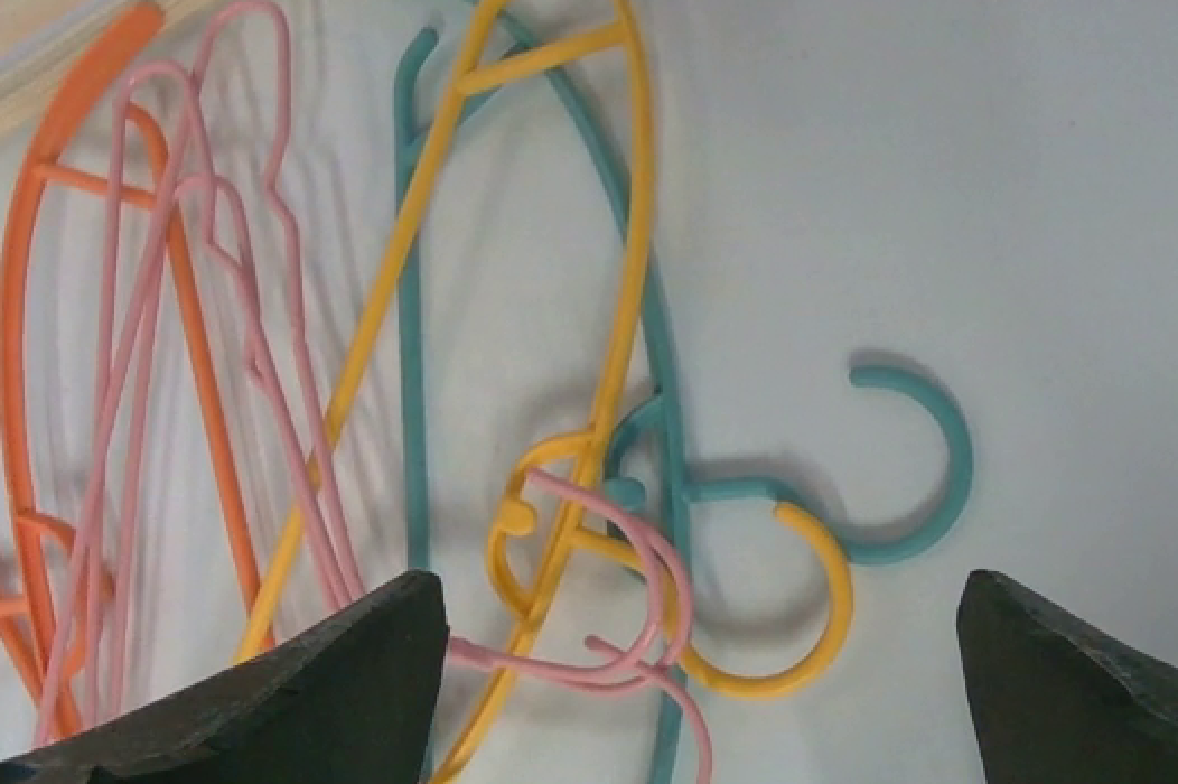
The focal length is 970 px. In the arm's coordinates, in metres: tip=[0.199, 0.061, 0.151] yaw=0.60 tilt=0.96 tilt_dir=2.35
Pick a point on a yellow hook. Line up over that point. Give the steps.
Yellow hook: at (845, 605)
Where the gripper would land: (818, 557)
Error right in the picture ~ 0.008 m
Error up in the picture ~ -0.014 m
Picture right, in the arm's axes = (cos(yaw), sin(yaw)) = (cos(0.60), sin(0.60)) = (0.825, 0.565)
Picture up, in the arm's axes = (-sin(yaw), cos(yaw)) = (-0.565, 0.825)
Move = error right * picture right + error up * picture up = 0.008 * (0.825, 0.565) + (-0.014) * (-0.565, 0.825) = (0.015, -0.007) m
Target = tip + move = (0.199, 0.061) + (0.015, -0.007) = (0.214, 0.054) m
Length of the move = sqrt(0.015**2 + (-0.007)**2) = 0.017 m
Lined up already (within 0.02 m)? 0.017 < 0.02, so yes
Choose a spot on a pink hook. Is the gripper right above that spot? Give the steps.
Pink hook: at (659, 619)
Where the gripper would land: (818, 557)
Error right in the picture ~ -0.047 m
Error up in the picture ~ -0.019 m
Picture right, in the arm's axes = (cos(yaw), sin(yaw)) = (cos(0.60), sin(0.60)) = (0.825, 0.565)
Picture up, in the arm's axes = (-sin(yaw), cos(yaw)) = (-0.565, 0.825)
Move = error right * picture right + error up * picture up = -0.047 * (0.825, 0.565) + (-0.019) * (-0.565, 0.825) = (-0.028, -0.042) m
Target = tip + move = (0.199, 0.061) + (-0.028, -0.042) = (0.171, 0.019) m
Length of the move = sqrt((-0.028)**2 + (-0.042)**2) = 0.050 m
Lined up (within 0.02 m)? 0.050 >= 0.02, so no
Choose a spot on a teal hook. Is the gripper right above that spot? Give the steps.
Teal hook: at (961, 455)
Where the gripper would land: (818, 557)
Error right in the picture ~ 0.041 m
Error up in the picture ~ 0.029 m
Picture right, in the arm's axes = (cos(yaw), sin(yaw)) = (cos(0.60), sin(0.60)) = (0.825, 0.565)
Picture up, in the arm's axes = (-sin(yaw), cos(yaw)) = (-0.565, 0.825)
Move = error right * picture right + error up * picture up = 0.041 * (0.825, 0.565) + 0.029 * (-0.565, 0.825) = (0.017, 0.047) m
Target = tip + move = (0.199, 0.061) + (0.017, 0.047) = (0.216, 0.108) m
Length of the move = sqrt(0.017**2 + 0.047**2) = 0.050 m
Lined up (within 0.02 m)? 0.050 >= 0.02, so no
